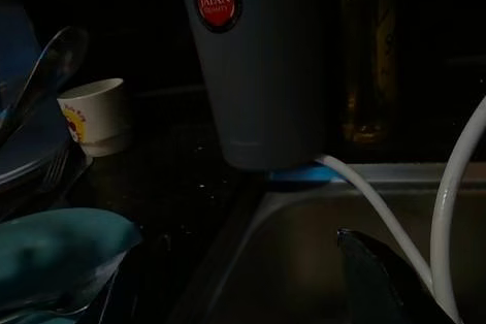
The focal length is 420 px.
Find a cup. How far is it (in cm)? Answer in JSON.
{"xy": [94, 107], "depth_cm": 50.2}
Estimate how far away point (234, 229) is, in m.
0.362
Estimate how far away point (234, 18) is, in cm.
34.8
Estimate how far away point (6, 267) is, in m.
0.329
